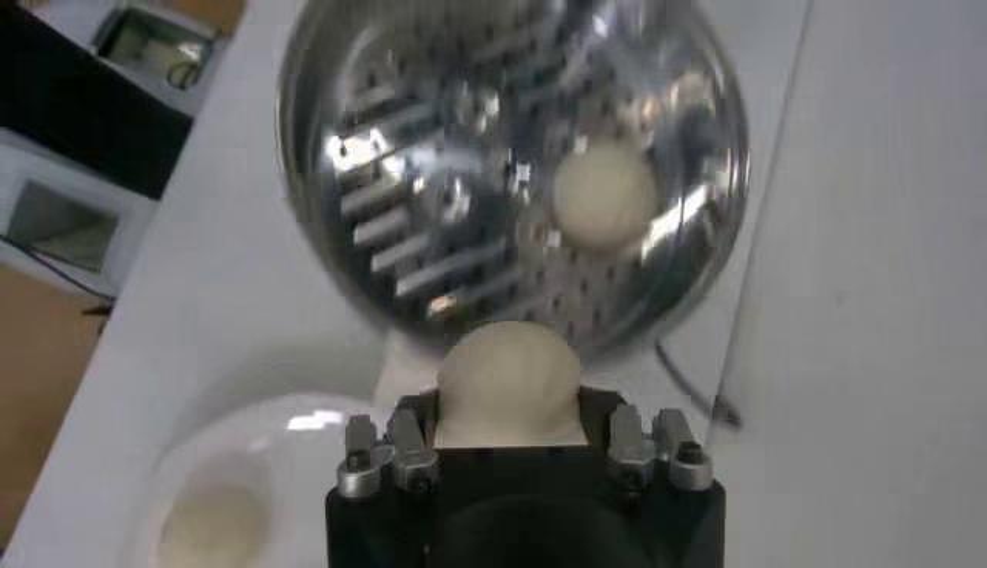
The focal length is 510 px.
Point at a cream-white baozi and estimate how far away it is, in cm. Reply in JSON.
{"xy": [509, 386], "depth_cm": 21.3}
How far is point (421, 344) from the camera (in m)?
0.299
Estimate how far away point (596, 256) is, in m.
0.372
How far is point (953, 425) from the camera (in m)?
0.368
